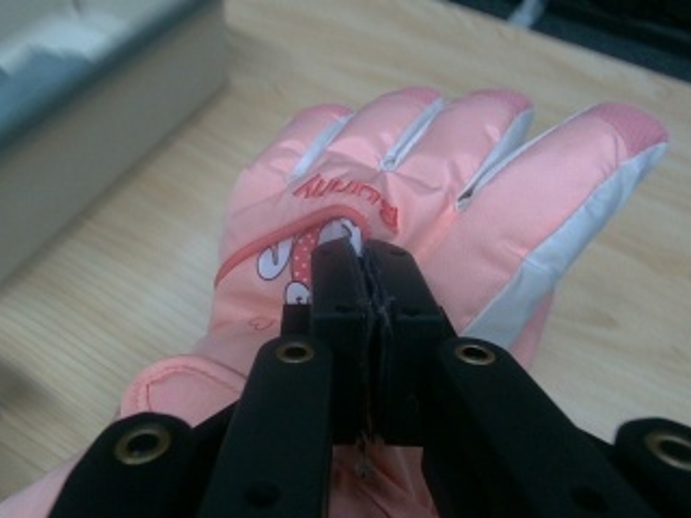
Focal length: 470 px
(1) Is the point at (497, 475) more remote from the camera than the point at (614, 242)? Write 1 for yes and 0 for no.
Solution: 0
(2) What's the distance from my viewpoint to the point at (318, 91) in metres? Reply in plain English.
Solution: Around 0.355 meters.
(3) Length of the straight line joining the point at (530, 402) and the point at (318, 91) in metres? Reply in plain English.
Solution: Straight line: 0.330 meters.
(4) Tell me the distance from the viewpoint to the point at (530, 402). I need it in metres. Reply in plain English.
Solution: The depth is 0.063 meters.
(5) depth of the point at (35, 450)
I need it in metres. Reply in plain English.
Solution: Approximately 0.205 meters.
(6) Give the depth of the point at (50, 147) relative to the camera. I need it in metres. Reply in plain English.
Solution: 0.223 meters from the camera.
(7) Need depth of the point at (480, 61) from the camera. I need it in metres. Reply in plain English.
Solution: 0.392 meters from the camera.
